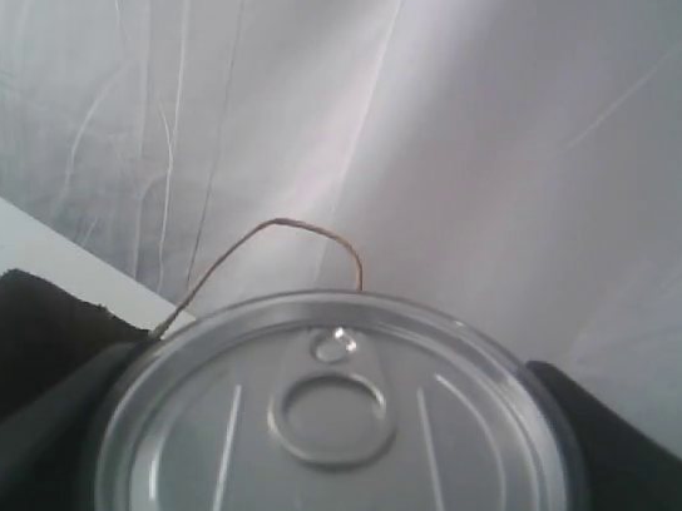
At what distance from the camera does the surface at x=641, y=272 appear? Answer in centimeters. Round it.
That's 49 cm.

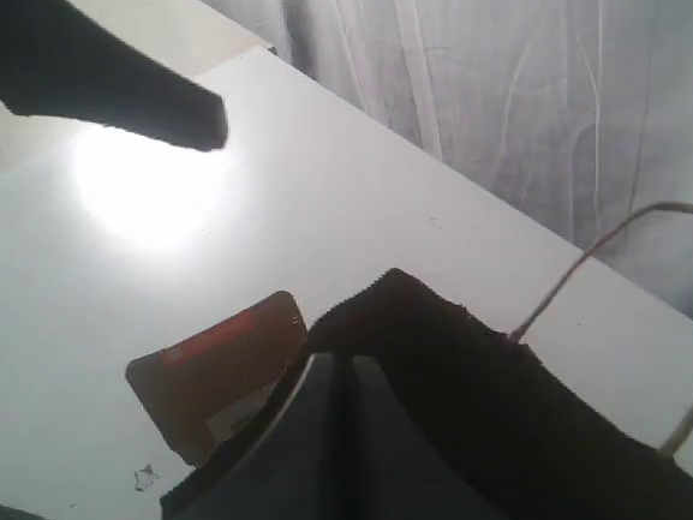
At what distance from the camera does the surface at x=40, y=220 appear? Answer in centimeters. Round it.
That's 92 cm.

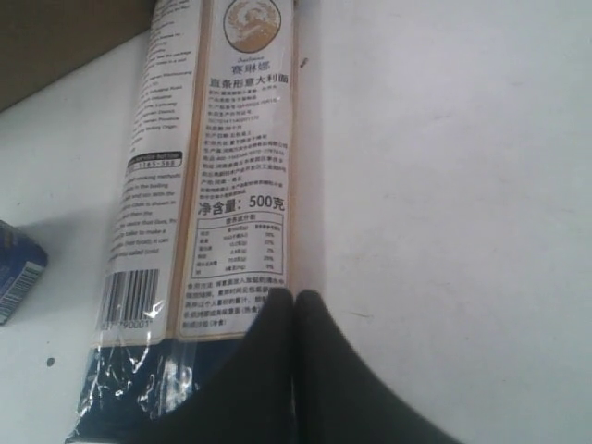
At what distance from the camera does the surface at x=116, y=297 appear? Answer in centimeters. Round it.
That's 19 cm.

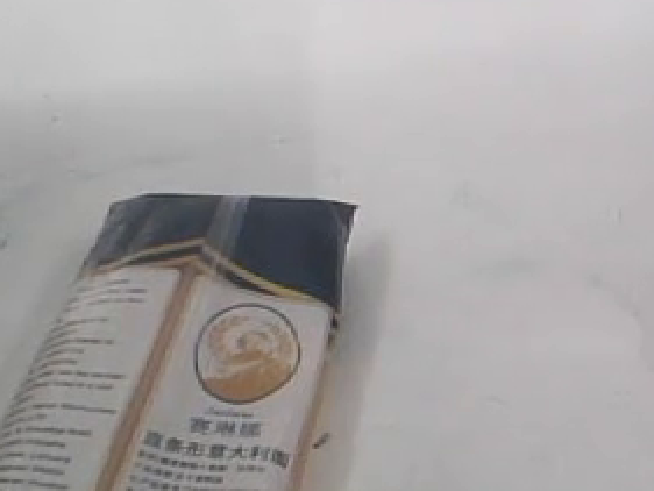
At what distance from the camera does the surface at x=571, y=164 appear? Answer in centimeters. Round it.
That's 46 cm.

